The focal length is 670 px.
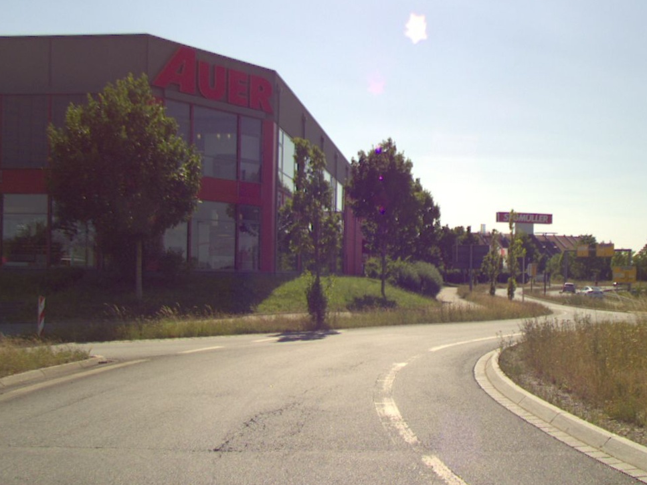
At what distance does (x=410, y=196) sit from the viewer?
116ft

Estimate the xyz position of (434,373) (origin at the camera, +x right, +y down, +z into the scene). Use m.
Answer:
(1.72, 1.96, 10.14)

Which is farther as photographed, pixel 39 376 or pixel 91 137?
pixel 91 137

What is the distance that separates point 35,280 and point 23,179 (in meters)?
5.43

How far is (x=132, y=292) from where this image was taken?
27844 millimetres

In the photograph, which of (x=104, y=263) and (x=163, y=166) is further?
(x=104, y=263)

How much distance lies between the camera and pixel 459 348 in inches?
555

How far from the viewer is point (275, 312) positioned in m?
26.8

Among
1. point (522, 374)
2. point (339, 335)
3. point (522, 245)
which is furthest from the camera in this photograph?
point (522, 245)

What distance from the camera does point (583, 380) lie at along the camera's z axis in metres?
8.08

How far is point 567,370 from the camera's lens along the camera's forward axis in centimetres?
878

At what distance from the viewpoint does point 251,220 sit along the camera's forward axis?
43.6m

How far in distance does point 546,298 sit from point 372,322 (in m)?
48.1

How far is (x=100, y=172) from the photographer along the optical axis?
23.7 metres

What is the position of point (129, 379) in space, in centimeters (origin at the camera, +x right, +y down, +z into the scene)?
(-297, 206, 1050)

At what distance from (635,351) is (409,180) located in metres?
24.3

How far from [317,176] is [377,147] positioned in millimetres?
13593

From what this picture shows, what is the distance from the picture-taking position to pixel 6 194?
107ft

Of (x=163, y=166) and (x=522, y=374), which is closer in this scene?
(x=522, y=374)

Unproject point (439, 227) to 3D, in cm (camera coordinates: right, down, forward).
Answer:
(961, -125, 5481)

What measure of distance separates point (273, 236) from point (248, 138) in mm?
5316

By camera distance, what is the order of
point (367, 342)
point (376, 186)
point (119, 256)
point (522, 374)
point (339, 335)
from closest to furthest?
1. point (522, 374)
2. point (367, 342)
3. point (339, 335)
4. point (119, 256)
5. point (376, 186)

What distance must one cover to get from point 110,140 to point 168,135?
7.78ft
